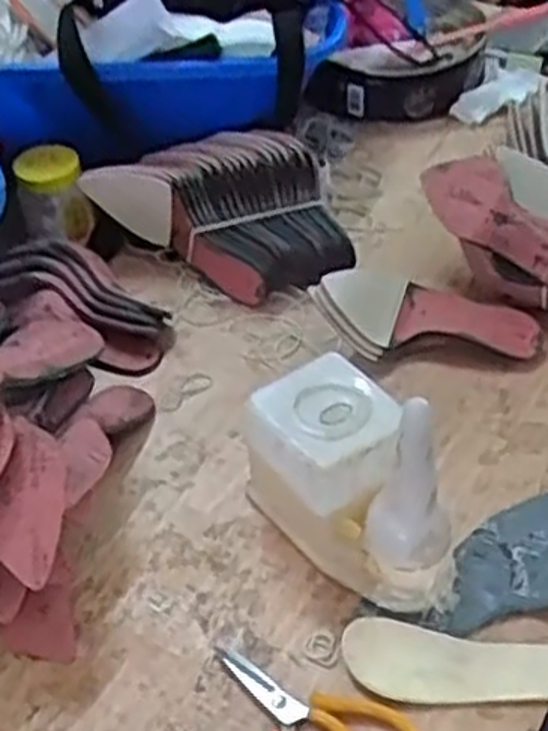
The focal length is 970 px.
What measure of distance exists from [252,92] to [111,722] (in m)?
0.720

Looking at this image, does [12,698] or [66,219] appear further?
[66,219]

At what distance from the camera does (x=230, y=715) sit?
0.728m

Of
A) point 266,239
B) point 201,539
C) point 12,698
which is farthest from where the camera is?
point 266,239

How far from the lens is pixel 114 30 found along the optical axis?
1.107 meters

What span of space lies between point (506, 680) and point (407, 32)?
3.091 ft

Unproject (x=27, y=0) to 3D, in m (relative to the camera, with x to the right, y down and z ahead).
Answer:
(-0.286, -0.421, 1.229)

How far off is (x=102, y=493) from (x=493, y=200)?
48.7 centimetres

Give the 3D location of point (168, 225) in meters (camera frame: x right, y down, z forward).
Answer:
(-0.117, -0.154, 1.141)

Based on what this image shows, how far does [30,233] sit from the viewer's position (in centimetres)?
115.4

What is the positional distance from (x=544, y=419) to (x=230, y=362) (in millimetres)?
328

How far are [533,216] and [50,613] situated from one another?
0.617 m

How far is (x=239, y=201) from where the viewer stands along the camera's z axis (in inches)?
45.95

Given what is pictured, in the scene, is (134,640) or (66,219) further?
(66,219)

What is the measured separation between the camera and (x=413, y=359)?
99.8 centimetres

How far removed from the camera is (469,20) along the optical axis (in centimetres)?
145.2

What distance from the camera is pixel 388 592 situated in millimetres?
782

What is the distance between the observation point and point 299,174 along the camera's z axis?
3.838 feet

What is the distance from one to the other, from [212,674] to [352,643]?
11.4cm

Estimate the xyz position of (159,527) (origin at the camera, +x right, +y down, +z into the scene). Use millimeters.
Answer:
(-102, 148, 876)

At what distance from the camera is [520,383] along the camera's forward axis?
98.1 centimetres

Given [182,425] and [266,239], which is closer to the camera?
[182,425]

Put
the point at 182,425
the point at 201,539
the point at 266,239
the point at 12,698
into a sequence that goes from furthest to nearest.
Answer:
the point at 266,239, the point at 182,425, the point at 201,539, the point at 12,698
